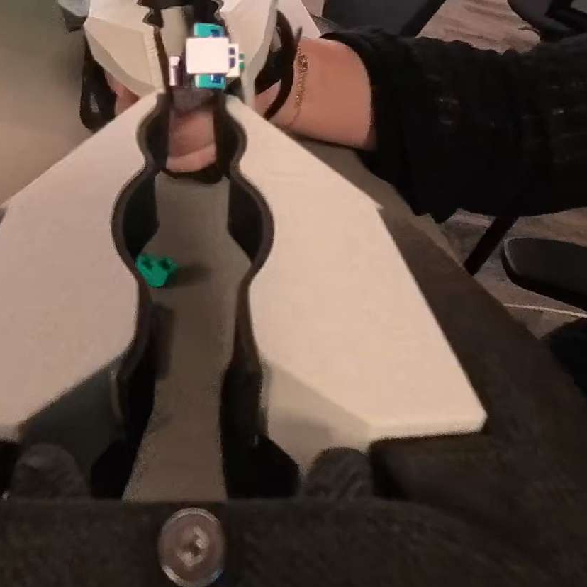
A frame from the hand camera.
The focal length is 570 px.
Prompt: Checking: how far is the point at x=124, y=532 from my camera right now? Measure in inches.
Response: 2.2

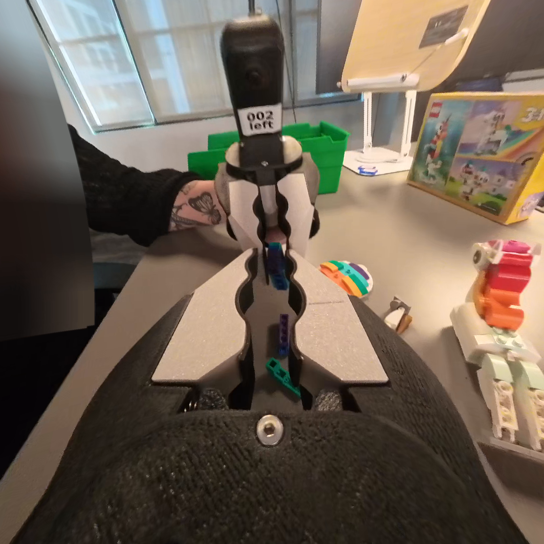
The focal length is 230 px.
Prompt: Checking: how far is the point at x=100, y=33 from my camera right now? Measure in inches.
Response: 81.3

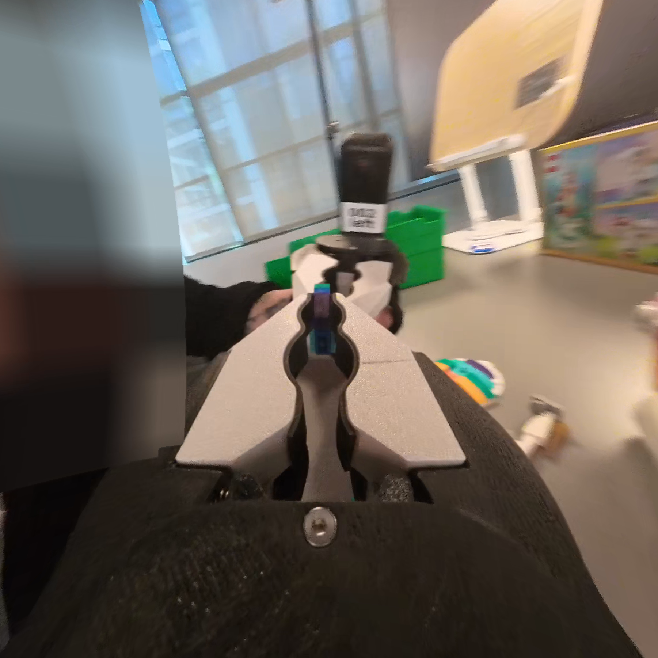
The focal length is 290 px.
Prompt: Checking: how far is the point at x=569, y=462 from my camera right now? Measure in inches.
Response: 6.5

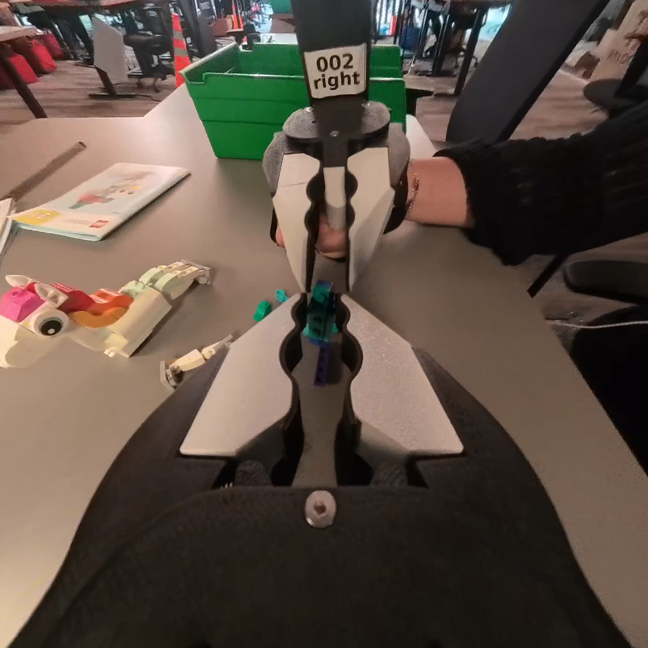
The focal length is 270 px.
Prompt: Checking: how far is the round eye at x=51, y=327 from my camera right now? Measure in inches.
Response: 6.0

